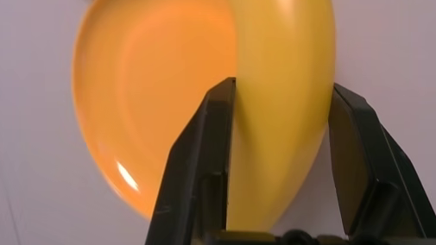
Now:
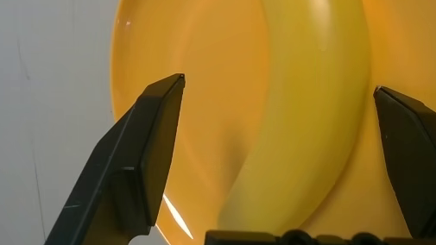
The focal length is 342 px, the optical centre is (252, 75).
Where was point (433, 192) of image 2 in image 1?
on the gripper
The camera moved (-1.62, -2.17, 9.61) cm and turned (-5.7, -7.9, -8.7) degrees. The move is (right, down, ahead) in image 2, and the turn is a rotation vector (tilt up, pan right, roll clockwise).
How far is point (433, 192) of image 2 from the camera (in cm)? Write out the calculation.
In image 1: it moves with the camera, so can't triangulate
Depth ~ 8.5 cm
